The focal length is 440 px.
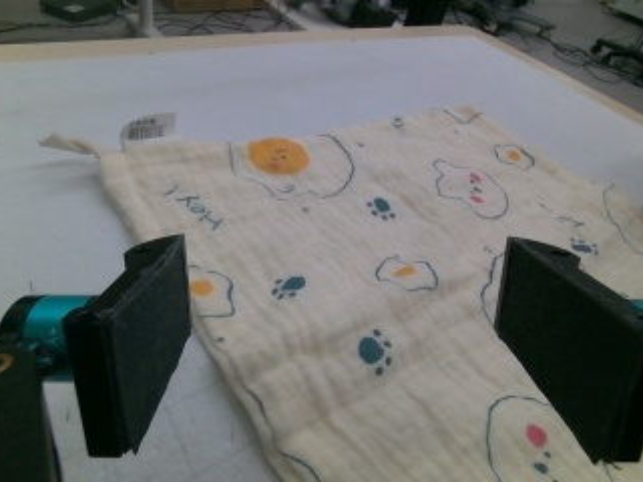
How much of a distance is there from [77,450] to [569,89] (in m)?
0.53

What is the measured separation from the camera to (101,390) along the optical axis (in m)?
0.06

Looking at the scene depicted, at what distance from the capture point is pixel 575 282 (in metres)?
0.08

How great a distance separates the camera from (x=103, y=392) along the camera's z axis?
0.210 feet

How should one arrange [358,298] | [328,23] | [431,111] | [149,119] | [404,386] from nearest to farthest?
[404,386] → [358,298] → [149,119] → [431,111] → [328,23]

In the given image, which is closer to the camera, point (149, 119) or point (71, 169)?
point (71, 169)

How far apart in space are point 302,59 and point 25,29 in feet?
6.02

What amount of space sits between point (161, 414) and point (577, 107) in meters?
0.46

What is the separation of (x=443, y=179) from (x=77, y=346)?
0.836 feet

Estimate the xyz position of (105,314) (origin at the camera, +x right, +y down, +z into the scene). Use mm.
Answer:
(-33, 11, 64)

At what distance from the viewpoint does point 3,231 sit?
0.18 meters

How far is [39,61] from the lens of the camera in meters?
0.28

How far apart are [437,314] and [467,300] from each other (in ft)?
0.07

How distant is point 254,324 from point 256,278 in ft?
0.08

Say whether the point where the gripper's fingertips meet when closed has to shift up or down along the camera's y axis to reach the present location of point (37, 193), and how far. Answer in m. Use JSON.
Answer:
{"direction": "up", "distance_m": 0.030}

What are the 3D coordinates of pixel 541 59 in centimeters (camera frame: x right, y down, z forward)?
(137.8, -114.2, 278.4)

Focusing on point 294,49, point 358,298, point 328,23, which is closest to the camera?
point 358,298

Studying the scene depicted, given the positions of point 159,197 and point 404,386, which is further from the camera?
point 159,197

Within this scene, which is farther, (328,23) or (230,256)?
(328,23)

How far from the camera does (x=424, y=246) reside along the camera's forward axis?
233 mm

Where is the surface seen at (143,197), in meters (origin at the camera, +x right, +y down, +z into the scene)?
(-0.088, -0.021, 0.212)

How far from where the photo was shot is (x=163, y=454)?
0.439 feet

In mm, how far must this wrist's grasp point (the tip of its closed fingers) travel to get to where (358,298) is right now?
86

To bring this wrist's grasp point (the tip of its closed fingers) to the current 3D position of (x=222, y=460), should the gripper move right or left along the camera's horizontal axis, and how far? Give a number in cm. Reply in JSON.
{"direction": "left", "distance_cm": 3.6}

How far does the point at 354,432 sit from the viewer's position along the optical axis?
15.3cm

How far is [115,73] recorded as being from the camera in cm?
29.4

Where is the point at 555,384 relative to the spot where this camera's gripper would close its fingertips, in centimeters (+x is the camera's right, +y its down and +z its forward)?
(3.8, 1.9, -3.3)
